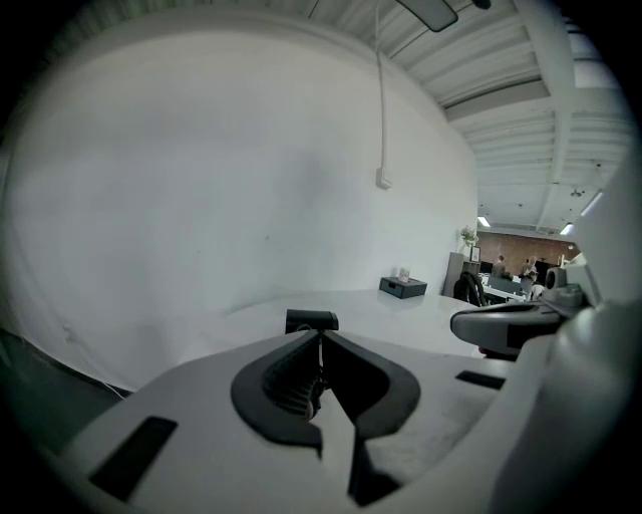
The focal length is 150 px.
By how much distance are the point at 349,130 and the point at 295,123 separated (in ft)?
0.865

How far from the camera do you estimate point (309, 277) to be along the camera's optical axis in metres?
0.627

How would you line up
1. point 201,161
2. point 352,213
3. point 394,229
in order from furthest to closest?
point 394,229 → point 352,213 → point 201,161

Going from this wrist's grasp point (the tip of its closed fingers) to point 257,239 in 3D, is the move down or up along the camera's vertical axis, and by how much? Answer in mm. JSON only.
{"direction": "up", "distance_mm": 118}

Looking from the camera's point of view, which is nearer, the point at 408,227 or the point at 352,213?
the point at 352,213

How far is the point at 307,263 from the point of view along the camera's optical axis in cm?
61.3

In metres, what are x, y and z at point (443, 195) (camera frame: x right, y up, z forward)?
(1.016, 0.516, 1.003)

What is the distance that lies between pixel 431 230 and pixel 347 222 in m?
0.773

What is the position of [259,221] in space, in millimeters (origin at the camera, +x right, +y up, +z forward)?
(-221, 129, 510)

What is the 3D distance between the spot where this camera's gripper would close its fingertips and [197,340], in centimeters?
39.4

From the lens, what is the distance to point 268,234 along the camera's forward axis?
53.1cm

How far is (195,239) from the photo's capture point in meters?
0.428

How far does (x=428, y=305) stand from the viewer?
2.055 ft

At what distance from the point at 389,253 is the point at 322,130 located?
0.699 meters

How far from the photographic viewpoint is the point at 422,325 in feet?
1.479

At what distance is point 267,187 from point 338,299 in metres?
0.514

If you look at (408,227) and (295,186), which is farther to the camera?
(408,227)

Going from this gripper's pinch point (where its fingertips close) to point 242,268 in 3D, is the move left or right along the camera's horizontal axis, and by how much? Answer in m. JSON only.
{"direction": "left", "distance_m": 0.293}

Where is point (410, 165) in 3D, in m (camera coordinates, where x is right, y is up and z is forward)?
(0.561, 0.579, 0.783)

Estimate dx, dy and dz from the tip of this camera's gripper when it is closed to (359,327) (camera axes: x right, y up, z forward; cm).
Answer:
(10.8, -15.9, 31.5)

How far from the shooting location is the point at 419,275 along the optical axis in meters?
0.986

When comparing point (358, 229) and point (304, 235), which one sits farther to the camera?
point (358, 229)

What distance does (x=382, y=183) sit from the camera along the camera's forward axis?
0.667 metres

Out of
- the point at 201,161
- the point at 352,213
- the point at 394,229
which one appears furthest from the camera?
the point at 394,229

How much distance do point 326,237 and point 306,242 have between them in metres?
0.091

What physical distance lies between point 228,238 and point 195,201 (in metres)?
0.174

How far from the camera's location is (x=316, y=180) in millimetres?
569
